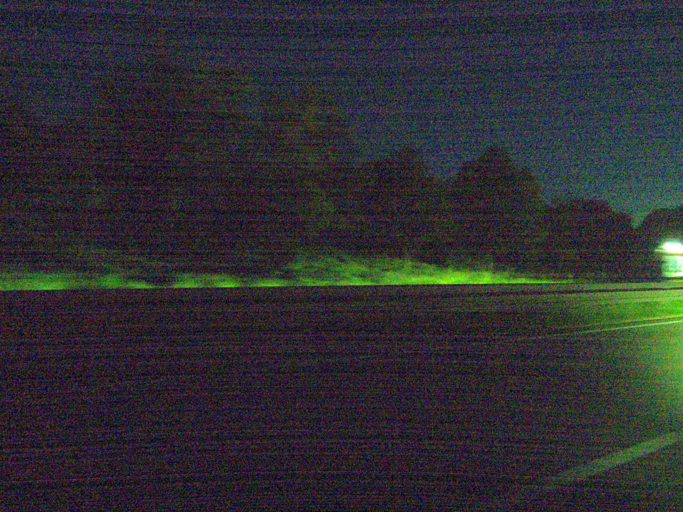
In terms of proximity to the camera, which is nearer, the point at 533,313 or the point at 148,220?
the point at 533,313

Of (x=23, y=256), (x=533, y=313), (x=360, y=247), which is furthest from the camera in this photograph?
(x=360, y=247)

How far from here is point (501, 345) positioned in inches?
289

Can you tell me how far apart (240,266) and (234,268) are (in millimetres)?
558

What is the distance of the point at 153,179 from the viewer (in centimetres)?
3327

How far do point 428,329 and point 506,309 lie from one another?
2.21 metres

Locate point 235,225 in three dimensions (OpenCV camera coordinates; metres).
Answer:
(-10.99, -2.98, 43.33)

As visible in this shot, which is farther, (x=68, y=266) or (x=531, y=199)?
(x=531, y=199)

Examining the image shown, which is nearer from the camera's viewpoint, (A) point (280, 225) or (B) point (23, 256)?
(B) point (23, 256)

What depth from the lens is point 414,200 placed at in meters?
40.5

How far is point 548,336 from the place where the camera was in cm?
834

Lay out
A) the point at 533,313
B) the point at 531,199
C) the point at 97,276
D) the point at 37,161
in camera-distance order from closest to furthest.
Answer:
the point at 533,313 → the point at 97,276 → the point at 37,161 → the point at 531,199

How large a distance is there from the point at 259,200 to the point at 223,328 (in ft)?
102

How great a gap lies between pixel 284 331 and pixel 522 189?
41.0m

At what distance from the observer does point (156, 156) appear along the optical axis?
3214 cm

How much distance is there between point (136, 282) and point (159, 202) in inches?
427

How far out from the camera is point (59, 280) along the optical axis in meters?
21.3

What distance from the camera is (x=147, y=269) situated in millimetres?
26744

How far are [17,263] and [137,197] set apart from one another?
35.1 feet

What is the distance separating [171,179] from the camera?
32875 millimetres

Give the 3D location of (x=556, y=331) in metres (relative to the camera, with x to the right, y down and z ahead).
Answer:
(4.56, 1.53, 8.98)

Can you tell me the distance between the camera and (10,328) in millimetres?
4966

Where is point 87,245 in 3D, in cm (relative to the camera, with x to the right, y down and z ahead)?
(-1682, -65, 2753)
